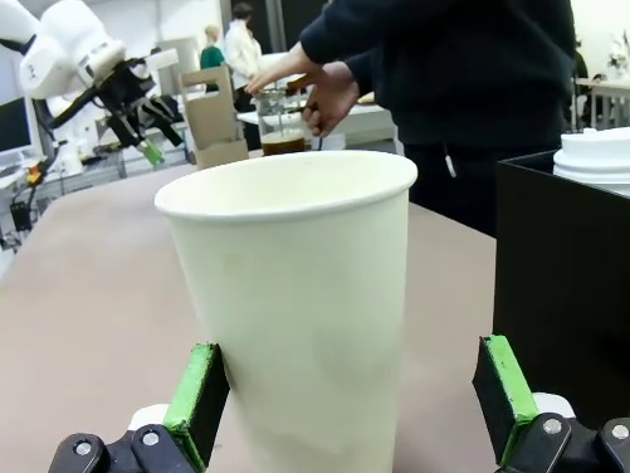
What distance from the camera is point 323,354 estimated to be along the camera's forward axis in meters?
0.120

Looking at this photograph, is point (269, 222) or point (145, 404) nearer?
point (269, 222)

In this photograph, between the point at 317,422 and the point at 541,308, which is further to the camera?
the point at 541,308

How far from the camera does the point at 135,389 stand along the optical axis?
0.310m

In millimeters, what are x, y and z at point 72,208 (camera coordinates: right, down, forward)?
(-526, -61, 899)

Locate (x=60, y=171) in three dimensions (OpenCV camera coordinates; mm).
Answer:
(-1319, -333, 2116)

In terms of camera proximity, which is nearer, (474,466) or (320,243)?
(320,243)

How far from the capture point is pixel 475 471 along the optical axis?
206 millimetres

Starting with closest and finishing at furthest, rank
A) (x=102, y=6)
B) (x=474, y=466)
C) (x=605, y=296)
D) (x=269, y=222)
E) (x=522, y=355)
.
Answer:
(x=269, y=222) → (x=605, y=296) → (x=474, y=466) → (x=522, y=355) → (x=102, y=6)

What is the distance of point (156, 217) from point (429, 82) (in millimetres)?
475

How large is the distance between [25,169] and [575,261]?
113.33 inches

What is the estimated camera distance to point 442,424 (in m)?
0.243

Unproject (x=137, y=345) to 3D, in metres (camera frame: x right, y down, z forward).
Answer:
(-0.152, 0.093, 0.367)

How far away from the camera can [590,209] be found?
0.179 m

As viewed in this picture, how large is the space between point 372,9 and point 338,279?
54.4cm

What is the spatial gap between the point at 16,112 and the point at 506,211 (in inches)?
134.01

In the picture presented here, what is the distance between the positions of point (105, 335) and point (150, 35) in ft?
21.550

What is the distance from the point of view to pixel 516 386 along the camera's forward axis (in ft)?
0.336

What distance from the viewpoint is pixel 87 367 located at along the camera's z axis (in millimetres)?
341

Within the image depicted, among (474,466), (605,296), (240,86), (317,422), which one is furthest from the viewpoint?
(240,86)

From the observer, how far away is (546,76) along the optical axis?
1.787ft

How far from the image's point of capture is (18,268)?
0.593 meters

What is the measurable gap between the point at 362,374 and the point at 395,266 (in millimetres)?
35
